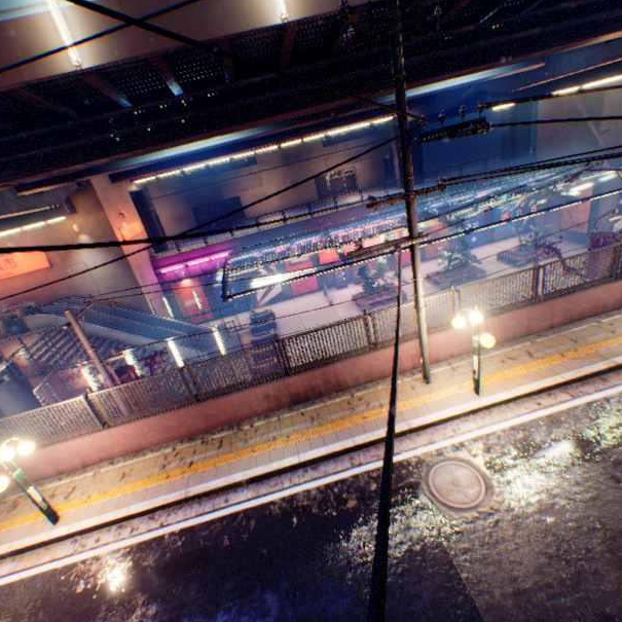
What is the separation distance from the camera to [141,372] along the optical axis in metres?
20.9

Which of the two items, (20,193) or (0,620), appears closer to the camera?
(0,620)

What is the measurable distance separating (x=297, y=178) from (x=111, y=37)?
42.8 metres

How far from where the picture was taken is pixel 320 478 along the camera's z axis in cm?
753

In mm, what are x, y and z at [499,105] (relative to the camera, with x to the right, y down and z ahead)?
(2909, -3182, 5127)

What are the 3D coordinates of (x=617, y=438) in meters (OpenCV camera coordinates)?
(6.32, 2.63, 6.88)

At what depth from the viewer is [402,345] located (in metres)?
9.43

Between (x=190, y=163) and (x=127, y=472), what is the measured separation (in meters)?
24.4

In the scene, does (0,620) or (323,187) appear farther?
(323,187)

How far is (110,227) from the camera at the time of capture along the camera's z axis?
78.4ft

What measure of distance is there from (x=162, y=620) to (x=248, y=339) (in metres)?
21.9

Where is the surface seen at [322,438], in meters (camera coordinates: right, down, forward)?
(0.28, 3.21, 8.29)

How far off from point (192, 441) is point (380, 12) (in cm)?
1344

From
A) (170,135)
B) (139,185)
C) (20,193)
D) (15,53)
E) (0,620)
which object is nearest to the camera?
(0,620)

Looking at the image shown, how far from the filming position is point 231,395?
358 inches

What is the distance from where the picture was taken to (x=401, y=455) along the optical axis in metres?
7.60

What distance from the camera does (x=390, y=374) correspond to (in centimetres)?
976

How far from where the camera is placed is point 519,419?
778 cm

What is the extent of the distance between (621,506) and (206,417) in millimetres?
9019

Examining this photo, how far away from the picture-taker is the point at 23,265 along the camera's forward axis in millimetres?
23694

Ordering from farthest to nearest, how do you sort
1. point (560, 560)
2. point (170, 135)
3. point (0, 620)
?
point (170, 135) > point (0, 620) > point (560, 560)

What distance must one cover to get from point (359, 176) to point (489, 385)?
4664 cm

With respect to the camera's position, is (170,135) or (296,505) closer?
(296,505)
